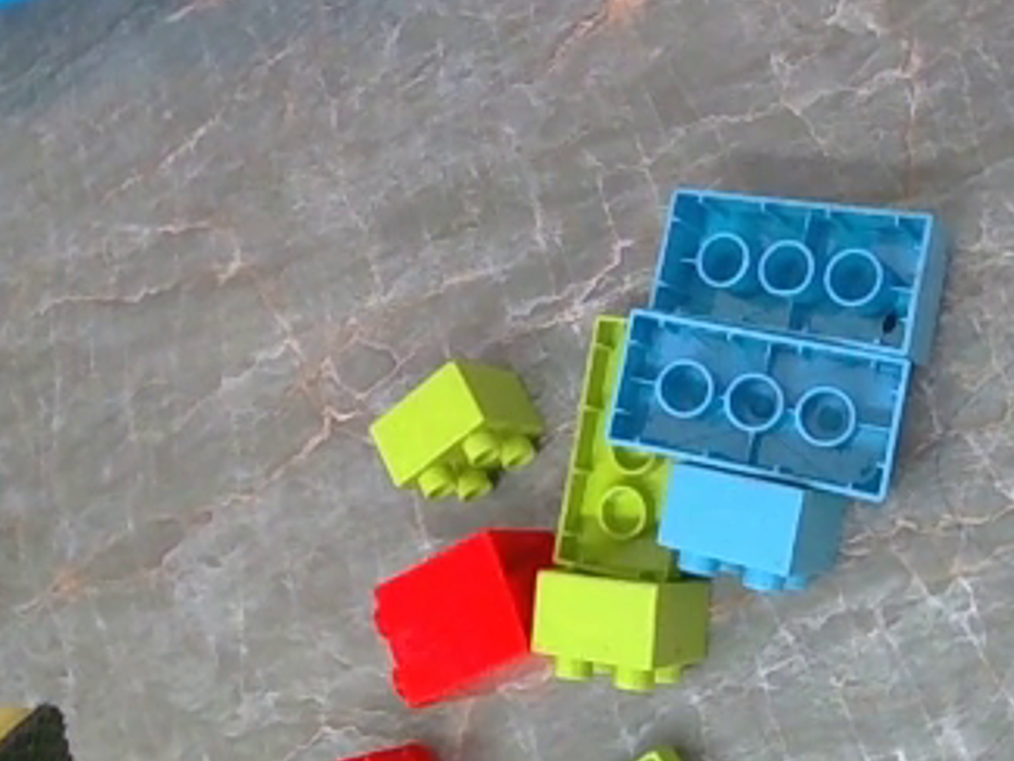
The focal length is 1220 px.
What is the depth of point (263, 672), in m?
0.364
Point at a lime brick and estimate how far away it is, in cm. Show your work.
Pixel: (469, 425)
Edge pixels: (395, 478), (522, 387)
Span in pixels = √((522 − 395)² + (478 − 387)²) = 156 px
Physical span ≈ 4.1 cm
Distance from the camera = focal length × physical span / span in pixels = 1220 × 4.1 / 156 = 32.1 cm
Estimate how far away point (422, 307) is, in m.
0.358
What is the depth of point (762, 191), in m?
0.311
